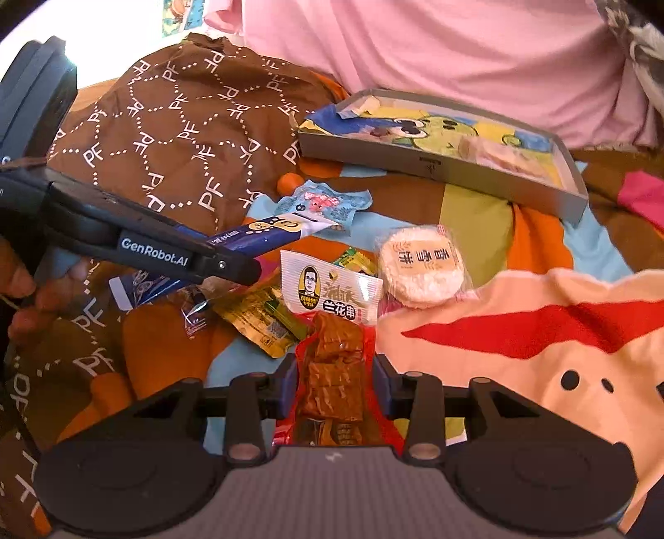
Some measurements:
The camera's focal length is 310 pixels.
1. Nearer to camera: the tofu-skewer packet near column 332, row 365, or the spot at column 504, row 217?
The tofu-skewer packet near column 332, row 365.
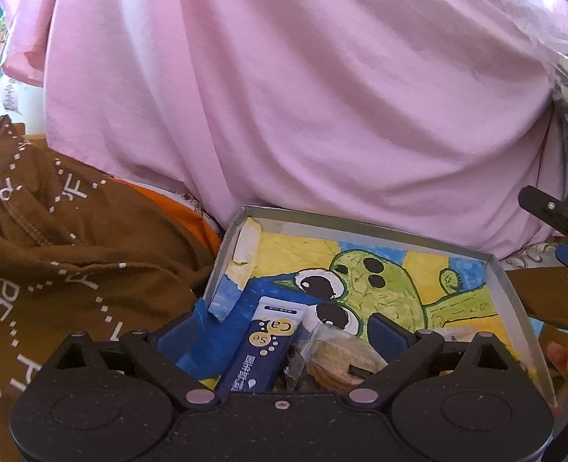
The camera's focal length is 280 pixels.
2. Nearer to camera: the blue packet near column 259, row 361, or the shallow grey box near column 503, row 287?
The blue packet.
